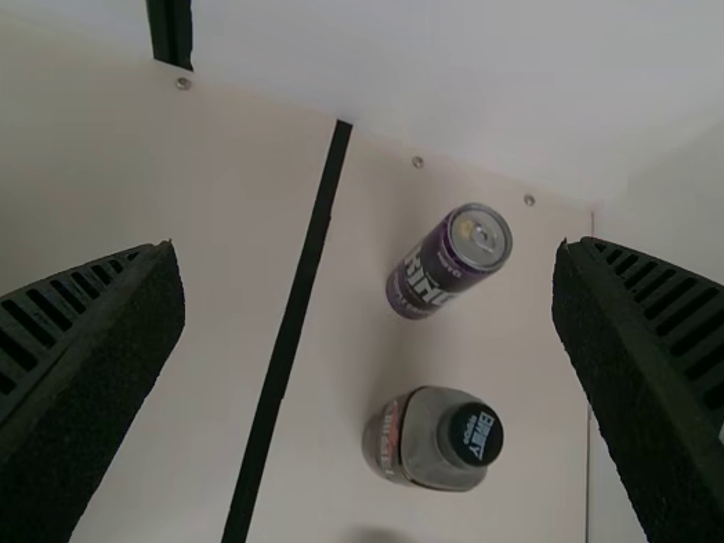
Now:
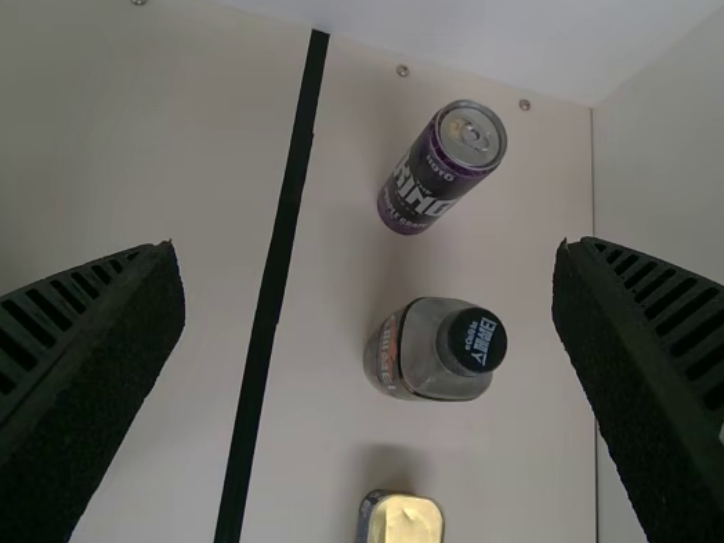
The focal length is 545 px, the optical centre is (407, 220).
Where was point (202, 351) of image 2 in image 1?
[208, 422]
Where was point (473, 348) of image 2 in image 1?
[471, 442]
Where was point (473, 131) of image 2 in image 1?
[481, 233]
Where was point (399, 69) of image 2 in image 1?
[415, 161]
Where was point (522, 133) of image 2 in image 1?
[527, 229]
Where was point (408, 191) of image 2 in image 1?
[417, 280]
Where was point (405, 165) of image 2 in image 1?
[416, 256]
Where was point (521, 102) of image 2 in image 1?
[526, 198]
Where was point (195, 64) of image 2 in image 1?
[228, 146]
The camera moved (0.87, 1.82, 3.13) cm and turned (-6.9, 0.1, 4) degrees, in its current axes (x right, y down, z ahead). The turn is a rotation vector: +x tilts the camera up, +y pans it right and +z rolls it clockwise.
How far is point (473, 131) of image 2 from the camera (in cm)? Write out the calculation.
Match in image 1: (481, 233)
Lens distortion: small
Corrected for the turn = (481, 233) rotated by (6.9, -0.1, -4) degrees = (479, 162)
Disparity in y = 162 - 131 = 31 px
Pixels from centre = 162 - 220 = -58 px
Depth = (focal length * move down - pixels from centre * move ahead) / disparity = (545 * 1.82 - (-58) * 3.13) / 31 = (991.9 - (-181.54)) / 31 = 1173.44 / 31 = 37.9 cm
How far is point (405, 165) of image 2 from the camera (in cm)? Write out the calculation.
Match in image 1: (416, 256)
Lens distortion: small
Corrected for the turn = (416, 256) rotated by (6.9, -0.1, -4) degrees = (415, 190)
Disparity in y = 190 - 165 = 25 px
Pixels from centre = 190 - 220 = -30 px
Depth = (focal length * move down - pixels from centre * move ahead) / disparity = (545 * 1.82 - (-30) * 3.13) / 25 = (991.9 - (-93.9)) / 25 = 1085.8 / 25 = 43.4 cm
